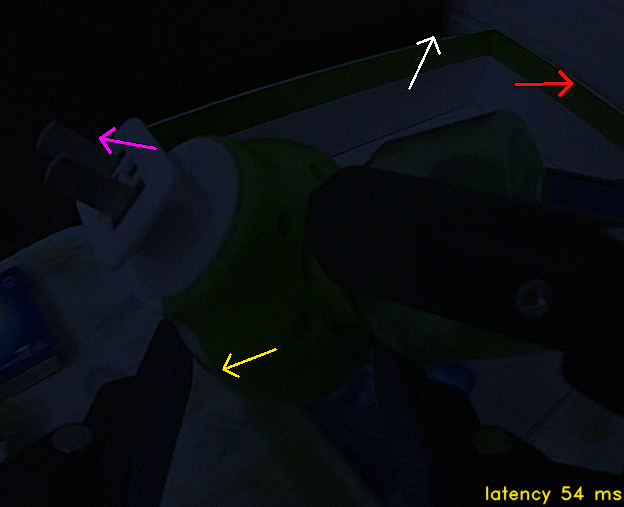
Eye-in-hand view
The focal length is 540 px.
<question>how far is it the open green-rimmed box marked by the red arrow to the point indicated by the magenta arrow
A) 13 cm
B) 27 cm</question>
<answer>B</answer>
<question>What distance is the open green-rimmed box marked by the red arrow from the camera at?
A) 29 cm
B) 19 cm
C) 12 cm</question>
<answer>A</answer>
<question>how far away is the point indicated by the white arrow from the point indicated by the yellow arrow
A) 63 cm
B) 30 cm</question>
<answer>B</answer>
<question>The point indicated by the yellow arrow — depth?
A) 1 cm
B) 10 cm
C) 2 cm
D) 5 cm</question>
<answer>B</answer>
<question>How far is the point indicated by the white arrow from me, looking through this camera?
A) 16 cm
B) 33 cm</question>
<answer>B</answer>
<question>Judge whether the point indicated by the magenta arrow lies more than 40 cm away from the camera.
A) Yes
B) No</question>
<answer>B</answer>
